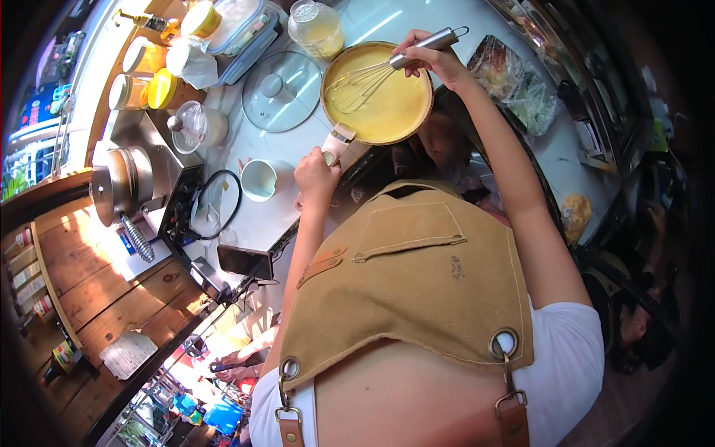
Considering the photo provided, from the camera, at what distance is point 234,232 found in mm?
547

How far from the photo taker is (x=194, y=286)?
1.847 ft

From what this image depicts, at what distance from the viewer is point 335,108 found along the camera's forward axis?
1.344ft

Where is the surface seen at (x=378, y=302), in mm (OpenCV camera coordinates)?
(22, 65, 176)

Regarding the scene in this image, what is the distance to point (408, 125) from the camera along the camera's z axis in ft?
1.330

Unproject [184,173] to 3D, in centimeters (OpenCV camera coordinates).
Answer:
(-39.4, -11.3, 43.1)

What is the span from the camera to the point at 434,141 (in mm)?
777

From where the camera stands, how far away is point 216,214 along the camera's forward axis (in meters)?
0.536

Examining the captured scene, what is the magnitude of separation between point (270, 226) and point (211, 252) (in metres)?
0.239

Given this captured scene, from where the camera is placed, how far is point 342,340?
17.3 centimetres

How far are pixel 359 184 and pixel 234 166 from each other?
84.2cm

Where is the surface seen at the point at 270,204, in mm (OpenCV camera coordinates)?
(-184, -38, 504)

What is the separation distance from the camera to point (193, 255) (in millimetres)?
588

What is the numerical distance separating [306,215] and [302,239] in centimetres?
4.3

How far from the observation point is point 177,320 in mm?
449

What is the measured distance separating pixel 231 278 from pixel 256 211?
0.786 ft

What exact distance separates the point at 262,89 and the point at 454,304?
511 mm
